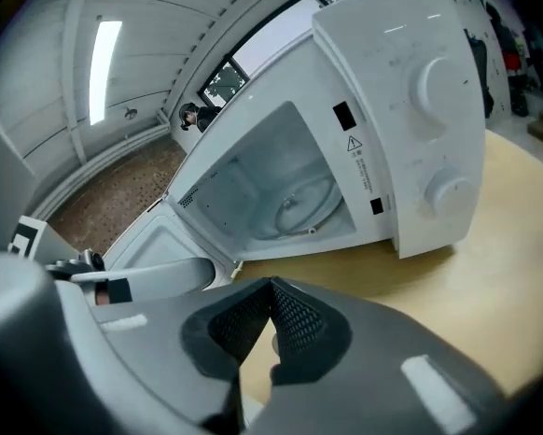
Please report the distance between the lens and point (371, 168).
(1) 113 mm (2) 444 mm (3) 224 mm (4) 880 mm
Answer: (1)
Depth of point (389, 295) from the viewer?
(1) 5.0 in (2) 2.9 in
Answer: (1)
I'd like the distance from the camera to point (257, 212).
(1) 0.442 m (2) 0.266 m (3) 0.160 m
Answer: (1)
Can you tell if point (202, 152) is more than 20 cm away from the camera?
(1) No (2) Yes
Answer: (1)
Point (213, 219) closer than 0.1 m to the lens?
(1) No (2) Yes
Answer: (1)
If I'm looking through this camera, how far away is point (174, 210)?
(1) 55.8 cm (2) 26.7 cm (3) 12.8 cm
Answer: (2)
